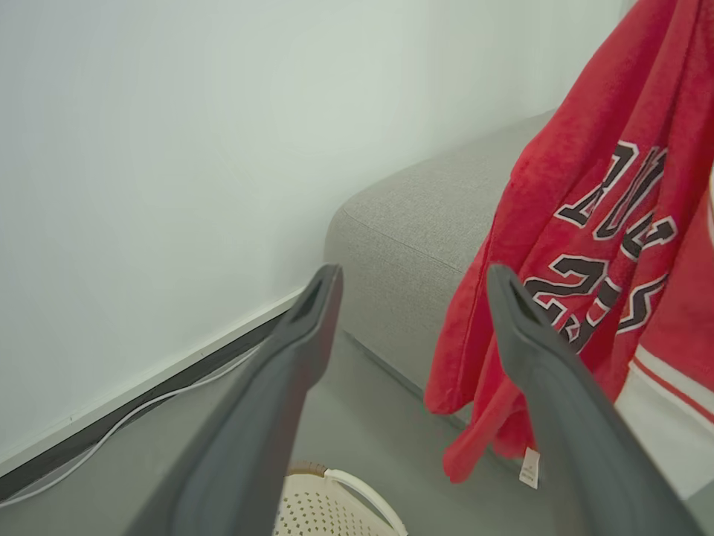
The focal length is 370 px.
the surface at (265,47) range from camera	0.526 metres.
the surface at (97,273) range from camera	0.515 metres.
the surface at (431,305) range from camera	0.425 metres.
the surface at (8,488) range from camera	0.525 metres.
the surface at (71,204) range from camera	0.464 metres.
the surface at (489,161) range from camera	0.565 metres.
